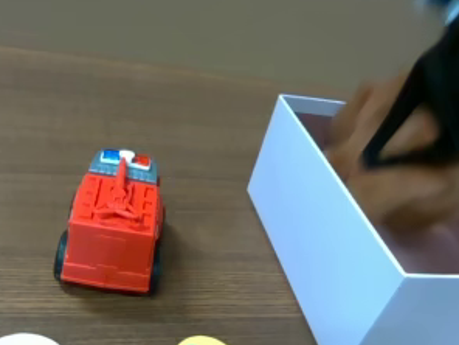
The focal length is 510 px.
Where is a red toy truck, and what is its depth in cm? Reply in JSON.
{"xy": [109, 241], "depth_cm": 27.3}
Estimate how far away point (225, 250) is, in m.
0.374
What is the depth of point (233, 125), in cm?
52.8
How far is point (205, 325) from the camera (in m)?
0.314
